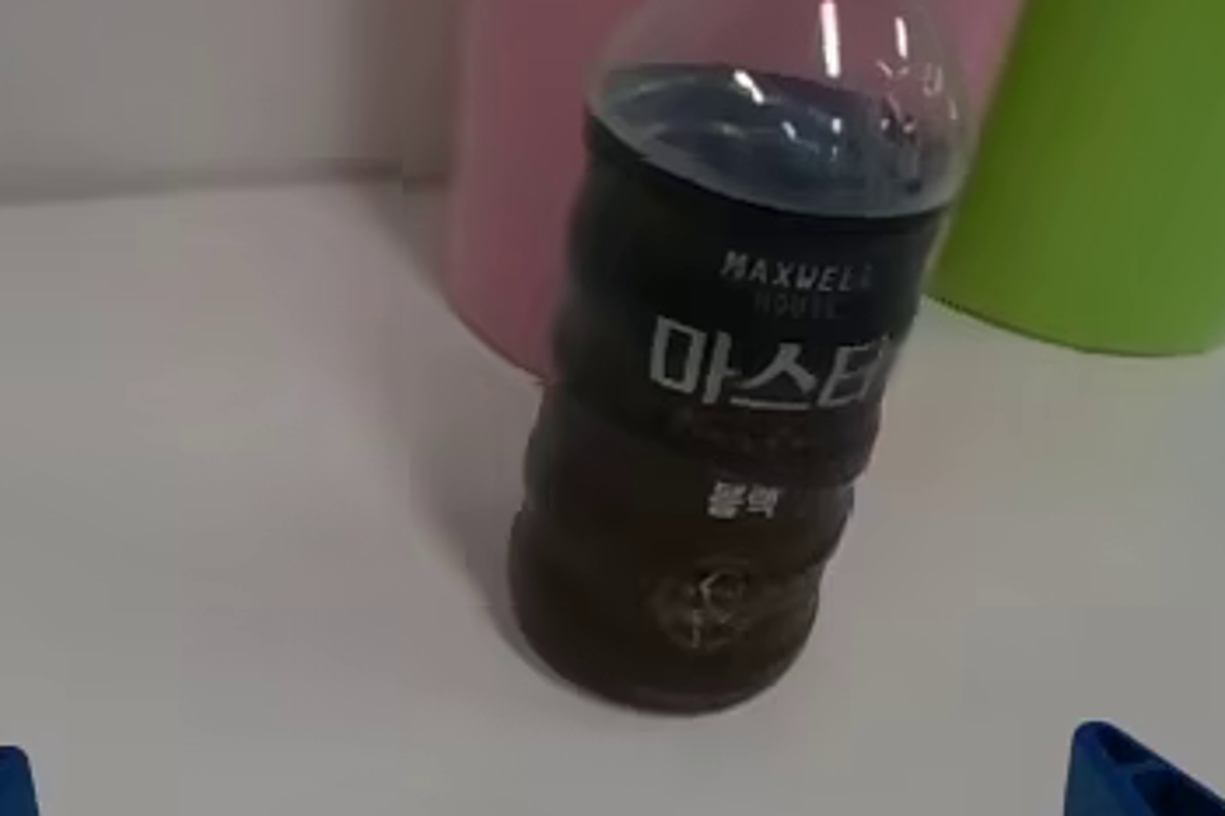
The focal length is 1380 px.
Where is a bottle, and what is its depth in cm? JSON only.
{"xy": [754, 222], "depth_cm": 22.6}
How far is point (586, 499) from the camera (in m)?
0.268
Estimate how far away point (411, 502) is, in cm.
33.9
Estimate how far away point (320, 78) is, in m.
0.455
